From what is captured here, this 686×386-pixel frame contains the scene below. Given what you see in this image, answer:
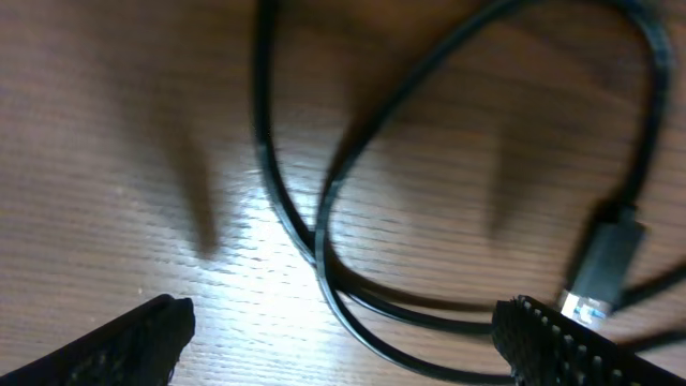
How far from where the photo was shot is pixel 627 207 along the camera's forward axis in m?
0.108

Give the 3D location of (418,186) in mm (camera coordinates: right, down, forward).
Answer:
(22, -2, 104)

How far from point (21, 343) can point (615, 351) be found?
17.4 centimetres

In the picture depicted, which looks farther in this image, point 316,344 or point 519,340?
point 316,344

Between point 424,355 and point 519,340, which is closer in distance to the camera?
point 519,340

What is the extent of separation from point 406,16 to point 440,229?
6.3cm

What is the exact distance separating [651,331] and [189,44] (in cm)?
19.1

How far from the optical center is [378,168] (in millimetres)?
101

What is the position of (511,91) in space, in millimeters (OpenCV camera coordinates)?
(45, -27, 93)

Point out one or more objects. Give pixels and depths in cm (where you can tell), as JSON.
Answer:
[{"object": "plug", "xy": [606, 263], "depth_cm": 11.1}, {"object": "black cable", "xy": [261, 128]}]

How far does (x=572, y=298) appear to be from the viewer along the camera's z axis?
4.66 inches

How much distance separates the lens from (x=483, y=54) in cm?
8.9

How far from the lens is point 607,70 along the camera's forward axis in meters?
0.092

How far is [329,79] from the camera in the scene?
0.089 metres

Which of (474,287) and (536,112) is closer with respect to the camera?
(536,112)

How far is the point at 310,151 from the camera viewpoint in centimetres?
9.7

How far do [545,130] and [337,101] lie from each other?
60 mm

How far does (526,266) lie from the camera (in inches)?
4.68
